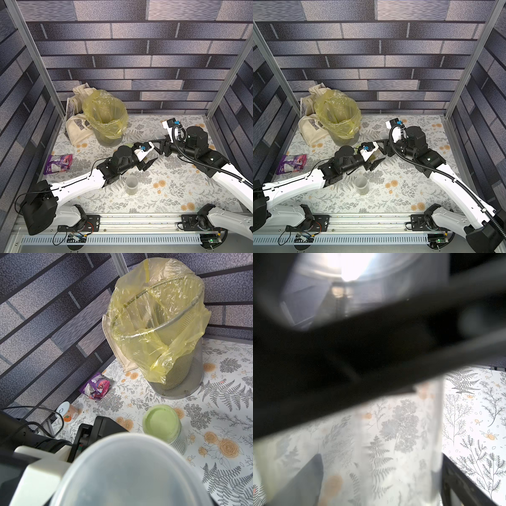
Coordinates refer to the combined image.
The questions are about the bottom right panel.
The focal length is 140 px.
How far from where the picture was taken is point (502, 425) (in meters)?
0.34

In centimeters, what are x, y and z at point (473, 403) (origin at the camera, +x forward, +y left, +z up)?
(39.8, -25.9, -6.2)

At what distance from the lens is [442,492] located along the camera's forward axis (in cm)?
8.6

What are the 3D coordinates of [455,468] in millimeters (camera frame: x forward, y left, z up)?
(78, -41, -45)

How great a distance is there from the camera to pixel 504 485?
0.863ft

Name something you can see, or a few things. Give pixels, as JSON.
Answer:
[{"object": "tall jar", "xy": [347, 450]}]

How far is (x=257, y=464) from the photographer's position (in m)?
0.36

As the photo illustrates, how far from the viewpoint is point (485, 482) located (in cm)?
27.0

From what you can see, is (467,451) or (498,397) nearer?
(467,451)

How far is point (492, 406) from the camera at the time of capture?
38.2cm

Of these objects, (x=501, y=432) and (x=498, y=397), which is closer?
(x=501, y=432)

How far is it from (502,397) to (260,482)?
0.65 metres

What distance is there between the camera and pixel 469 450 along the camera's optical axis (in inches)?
12.34

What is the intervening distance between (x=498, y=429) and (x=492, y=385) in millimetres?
146

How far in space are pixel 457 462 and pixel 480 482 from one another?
43mm

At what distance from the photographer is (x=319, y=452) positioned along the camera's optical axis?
7.64 inches

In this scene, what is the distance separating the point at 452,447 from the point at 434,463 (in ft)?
0.62
